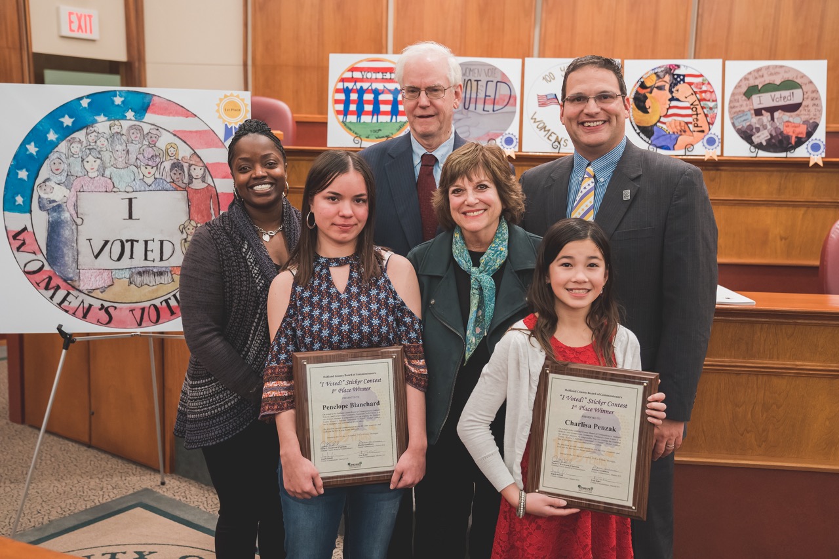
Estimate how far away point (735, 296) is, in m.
2.221
